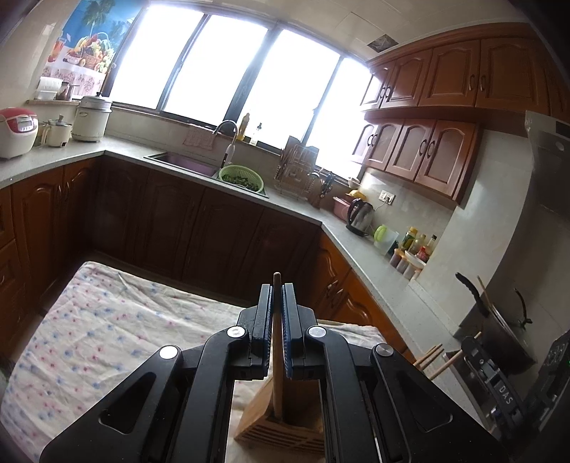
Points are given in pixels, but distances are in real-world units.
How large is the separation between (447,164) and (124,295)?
1.317 meters

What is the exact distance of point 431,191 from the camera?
92.5cm

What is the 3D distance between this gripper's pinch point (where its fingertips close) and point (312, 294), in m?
1.103

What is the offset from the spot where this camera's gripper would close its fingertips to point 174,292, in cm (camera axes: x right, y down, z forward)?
(-20.8, 8.8, 28.2)

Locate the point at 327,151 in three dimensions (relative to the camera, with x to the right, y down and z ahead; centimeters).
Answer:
(50.0, -76.4, 191.5)

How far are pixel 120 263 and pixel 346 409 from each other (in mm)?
1644

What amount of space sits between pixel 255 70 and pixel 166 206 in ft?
4.574

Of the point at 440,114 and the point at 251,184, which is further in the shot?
the point at 251,184

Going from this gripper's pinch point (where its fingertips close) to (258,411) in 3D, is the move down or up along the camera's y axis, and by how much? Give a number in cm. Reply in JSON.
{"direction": "down", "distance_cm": 15.9}

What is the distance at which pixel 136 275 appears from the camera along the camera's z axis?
124.6 centimetres

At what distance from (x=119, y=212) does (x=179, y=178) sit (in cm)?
48.3

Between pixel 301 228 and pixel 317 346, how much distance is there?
125.4 cm

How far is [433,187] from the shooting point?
858 millimetres

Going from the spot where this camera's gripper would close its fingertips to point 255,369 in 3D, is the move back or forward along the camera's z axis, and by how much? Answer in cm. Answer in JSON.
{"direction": "back", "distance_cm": 6.5}

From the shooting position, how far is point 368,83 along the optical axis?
1465mm

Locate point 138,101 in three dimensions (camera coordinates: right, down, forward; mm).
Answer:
(-1251, -1216, 1459)

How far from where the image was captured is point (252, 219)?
4.161 ft

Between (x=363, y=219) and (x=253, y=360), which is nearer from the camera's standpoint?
(x=253, y=360)

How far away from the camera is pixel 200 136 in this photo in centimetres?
152.2

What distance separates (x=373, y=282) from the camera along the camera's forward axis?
0.769 metres

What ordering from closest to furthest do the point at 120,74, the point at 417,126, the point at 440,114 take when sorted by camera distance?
1. the point at 440,114
2. the point at 417,126
3. the point at 120,74

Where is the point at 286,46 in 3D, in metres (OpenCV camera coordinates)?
(0.115, -1.698, 1.461)

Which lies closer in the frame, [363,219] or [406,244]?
[406,244]

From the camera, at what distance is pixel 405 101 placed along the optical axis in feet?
3.255

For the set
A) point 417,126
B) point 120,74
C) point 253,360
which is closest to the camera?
point 253,360

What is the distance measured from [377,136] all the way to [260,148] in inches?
35.97

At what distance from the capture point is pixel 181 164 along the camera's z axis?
4.739 ft
